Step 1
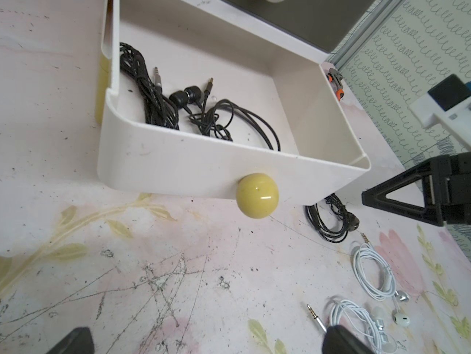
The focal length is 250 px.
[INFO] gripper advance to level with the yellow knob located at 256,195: 8 cm
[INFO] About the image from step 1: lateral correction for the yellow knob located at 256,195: Right
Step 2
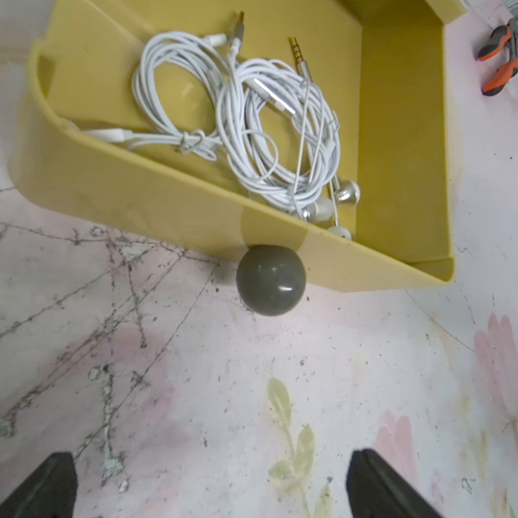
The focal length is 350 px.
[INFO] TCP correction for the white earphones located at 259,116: Right 3 cm; up 7 cm
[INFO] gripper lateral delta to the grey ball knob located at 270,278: Right 2 cm
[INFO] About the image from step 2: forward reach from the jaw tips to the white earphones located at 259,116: 15 cm
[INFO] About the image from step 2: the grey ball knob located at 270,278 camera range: 14 cm
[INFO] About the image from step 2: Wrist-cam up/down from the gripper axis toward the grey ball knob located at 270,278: Up
